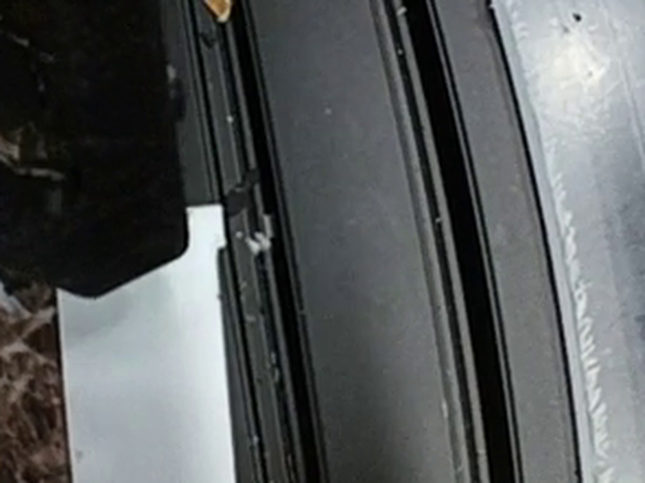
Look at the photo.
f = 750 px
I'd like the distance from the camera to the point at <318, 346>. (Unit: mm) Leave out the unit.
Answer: 110
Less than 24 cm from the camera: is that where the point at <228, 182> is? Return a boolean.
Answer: True
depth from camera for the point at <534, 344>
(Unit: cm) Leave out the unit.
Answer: 11.2
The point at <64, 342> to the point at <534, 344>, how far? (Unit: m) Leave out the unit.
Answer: 0.071
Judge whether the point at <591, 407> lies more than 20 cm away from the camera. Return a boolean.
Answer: False
